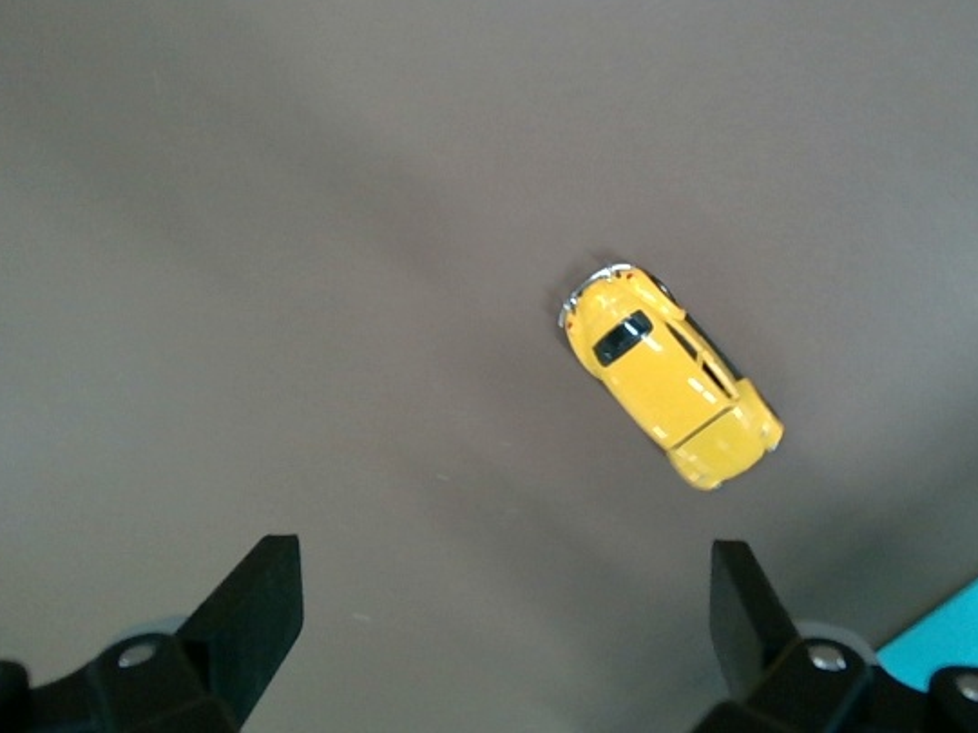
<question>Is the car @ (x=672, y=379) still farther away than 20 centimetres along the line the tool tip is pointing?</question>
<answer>No.</answer>
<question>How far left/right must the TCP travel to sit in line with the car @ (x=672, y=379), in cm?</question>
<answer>Right 5.5 centimetres.</answer>
